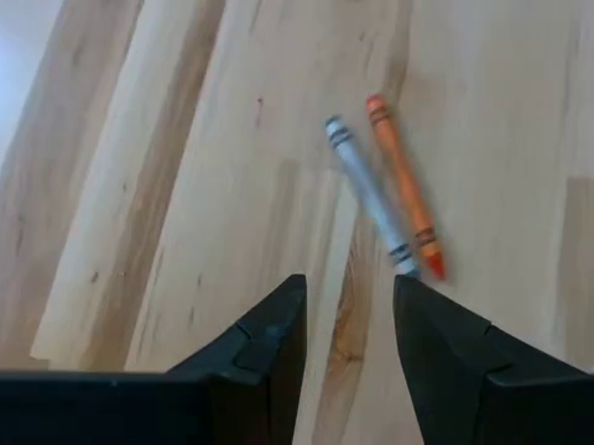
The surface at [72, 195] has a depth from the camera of 19.9 cm.
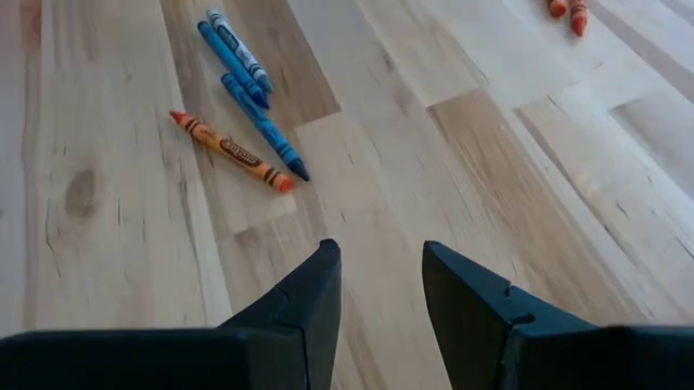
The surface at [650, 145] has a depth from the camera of 18.3 cm.
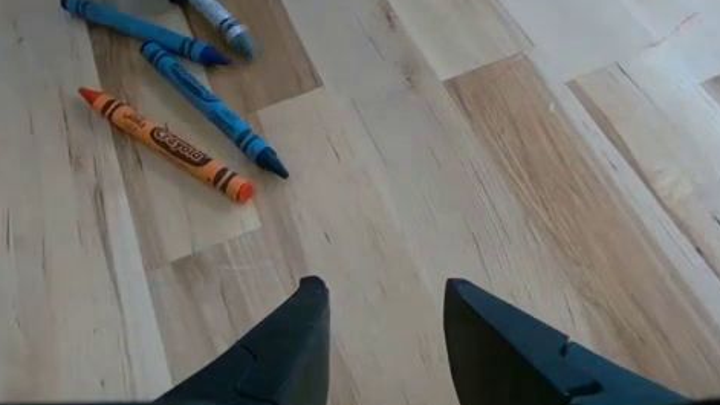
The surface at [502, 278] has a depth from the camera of 16.6 cm.
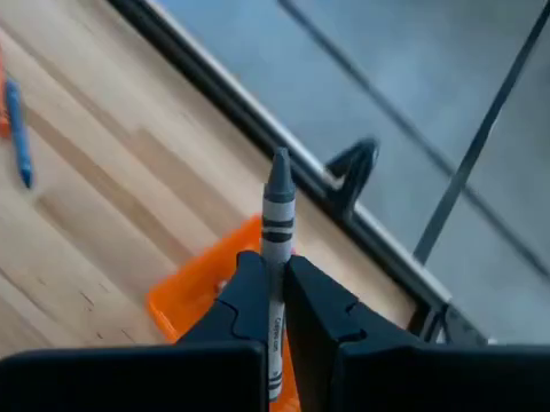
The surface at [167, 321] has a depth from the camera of 28.0 cm.
